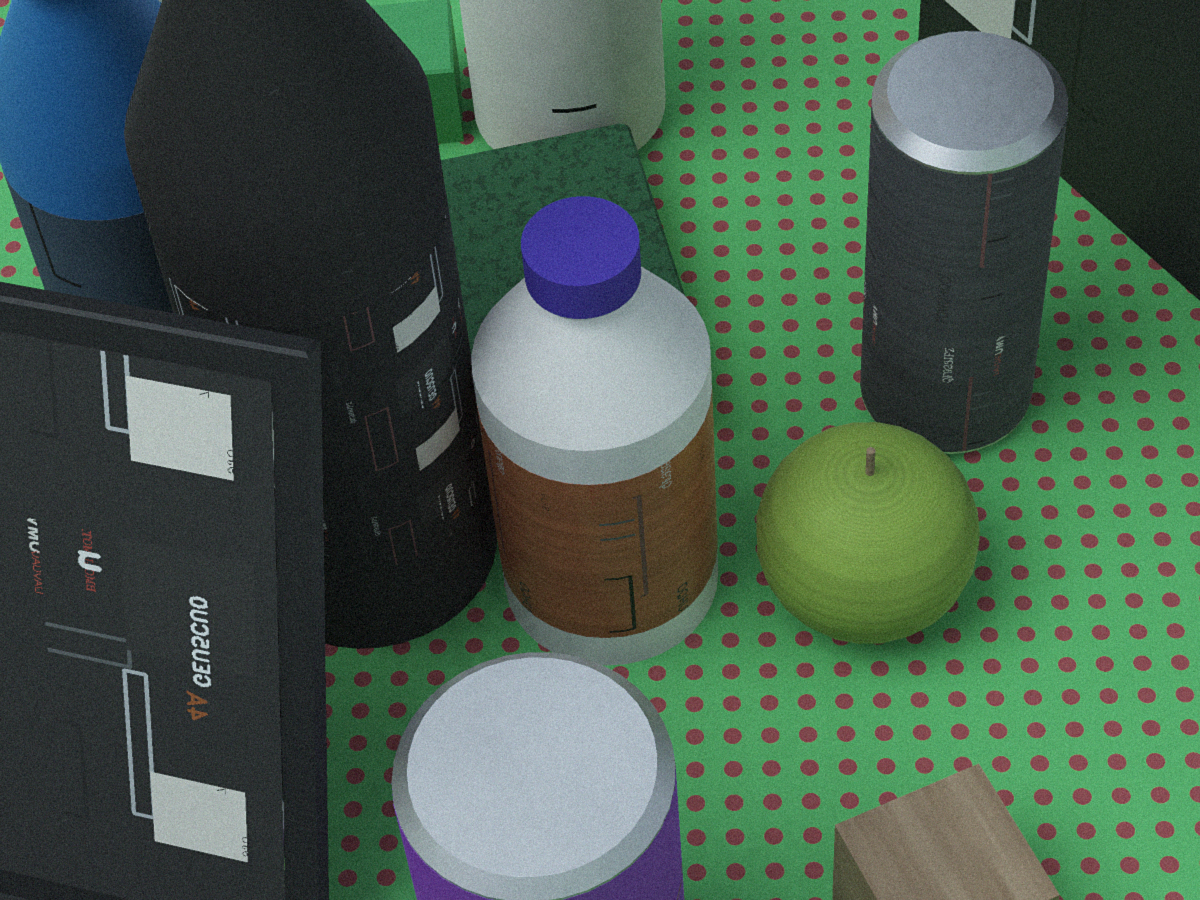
From the camera, how far is the bottle located at (598, 441) (centimeters)? Tell me briefly. -> Around 67.0 centimetres.
Which is the more faraway one, the can located at (959, 235) or pixel (42, 355)? Answer in a sentence. -> The can located at (959, 235) is more distant.
What distance is there between the bottle located at (598, 441) and the can located at (959, 235) (centimeters)? Tell me briefly. -> Around 12.0 centimetres, point to point.
What's the camera's distance to pixel (873, 361) (centimeters)? Tell me briefly. -> Close to 77.7 centimetres.
Which has the larger distance to the camera, pixel (1078, 104) or pixel (36, 27)? Answer in a sentence. -> Pixel (1078, 104) is the more distant one.
Say the depth of pixel (970, 821). I need it in centimeters. Tell me briefly. -> Roughly 67.1 centimetres from the viewpoint.
Give me the range from the camera to pixel (968, 578). I need it in centimeters. Tell me briefly. -> Maybe 73.4 centimetres.
Tell me the distance from the viewpoint to pixel (914, 605). I need it in centimeters. Tell me briefly. -> Close to 72.0 centimetres.
